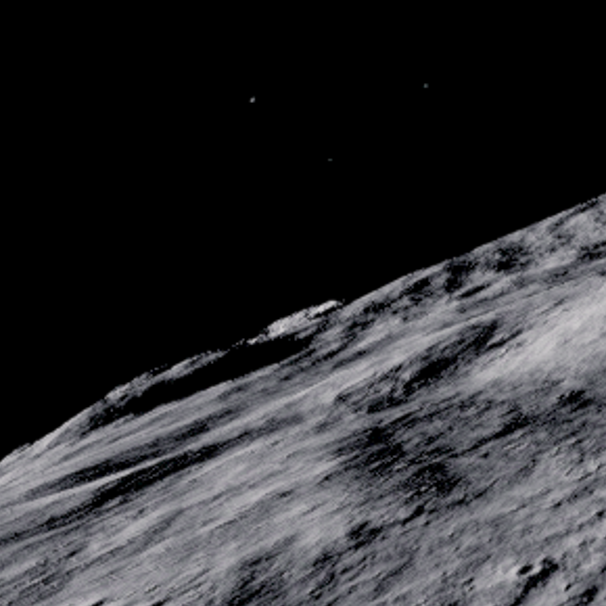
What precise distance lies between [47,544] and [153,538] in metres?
10.4

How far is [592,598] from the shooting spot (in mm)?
10944

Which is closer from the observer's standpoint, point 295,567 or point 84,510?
point 295,567

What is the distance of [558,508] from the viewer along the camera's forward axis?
15485 millimetres

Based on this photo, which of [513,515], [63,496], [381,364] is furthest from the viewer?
[381,364]

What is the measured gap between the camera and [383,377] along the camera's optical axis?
52.8 m

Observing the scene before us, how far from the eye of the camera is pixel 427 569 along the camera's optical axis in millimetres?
14186

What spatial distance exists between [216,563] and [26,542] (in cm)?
2109

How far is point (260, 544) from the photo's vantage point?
19.9 meters

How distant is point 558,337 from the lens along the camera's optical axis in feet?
136

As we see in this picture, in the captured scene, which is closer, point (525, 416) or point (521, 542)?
point (521, 542)

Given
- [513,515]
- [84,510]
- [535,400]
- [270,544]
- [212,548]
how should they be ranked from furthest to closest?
[84,510] > [535,400] > [212,548] > [270,544] > [513,515]

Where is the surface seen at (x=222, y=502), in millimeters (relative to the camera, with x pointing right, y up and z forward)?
(-3512, -8616, 27463)

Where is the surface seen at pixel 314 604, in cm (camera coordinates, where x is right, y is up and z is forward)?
(18, -658, 1408)

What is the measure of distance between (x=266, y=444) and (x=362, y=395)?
406 inches

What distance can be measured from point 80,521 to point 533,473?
2718 cm

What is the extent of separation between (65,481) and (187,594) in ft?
192

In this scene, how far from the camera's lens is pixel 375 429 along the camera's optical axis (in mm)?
33379

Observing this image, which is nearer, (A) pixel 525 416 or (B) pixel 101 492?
(A) pixel 525 416

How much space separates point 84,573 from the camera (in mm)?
23484

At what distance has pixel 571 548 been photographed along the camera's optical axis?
1311 centimetres

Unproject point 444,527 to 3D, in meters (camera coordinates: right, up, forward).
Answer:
(3.29, -5.57, 16.53)

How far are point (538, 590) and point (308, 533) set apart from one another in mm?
8755
